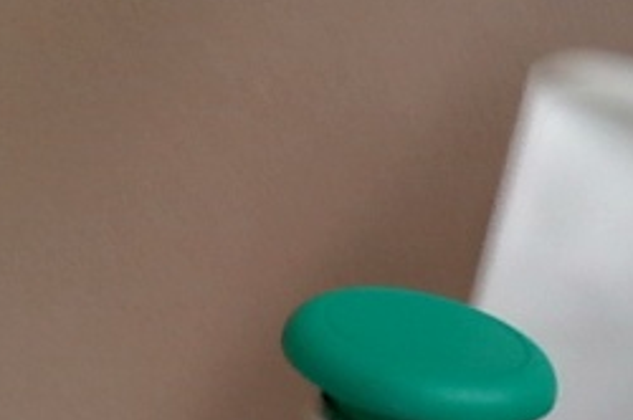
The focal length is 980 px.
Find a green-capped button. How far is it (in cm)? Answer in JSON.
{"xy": [424, 373], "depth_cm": 12.8}
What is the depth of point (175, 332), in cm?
32.2
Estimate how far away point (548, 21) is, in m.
0.28
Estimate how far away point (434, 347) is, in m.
0.13
